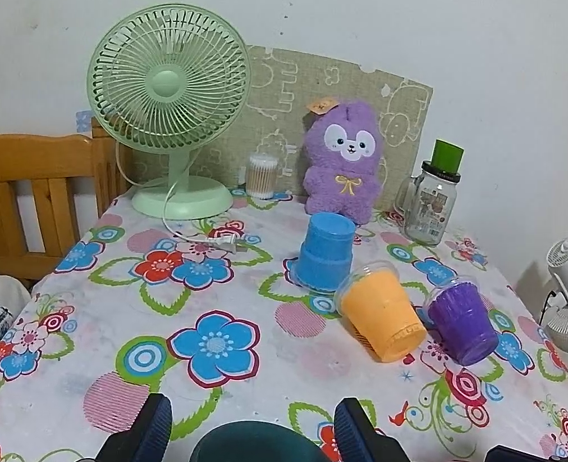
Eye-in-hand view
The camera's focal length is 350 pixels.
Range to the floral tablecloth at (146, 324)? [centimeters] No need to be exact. 31cm
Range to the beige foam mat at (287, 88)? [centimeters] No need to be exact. 61cm
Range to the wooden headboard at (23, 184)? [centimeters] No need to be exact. 62cm
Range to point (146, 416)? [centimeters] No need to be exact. 9cm
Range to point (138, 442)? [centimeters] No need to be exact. 8cm
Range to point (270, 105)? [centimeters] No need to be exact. 63cm
